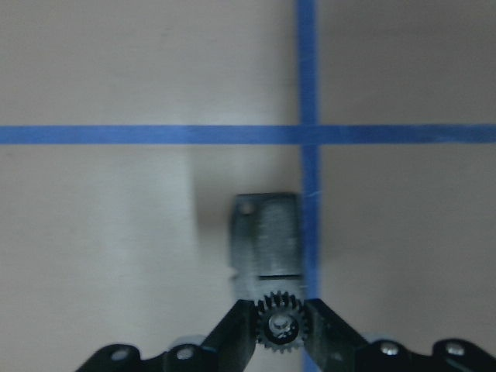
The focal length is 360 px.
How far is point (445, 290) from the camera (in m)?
0.205
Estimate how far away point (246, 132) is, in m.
0.189
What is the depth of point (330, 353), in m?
0.122
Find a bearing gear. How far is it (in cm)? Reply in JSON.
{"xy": [281, 325], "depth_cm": 13.8}
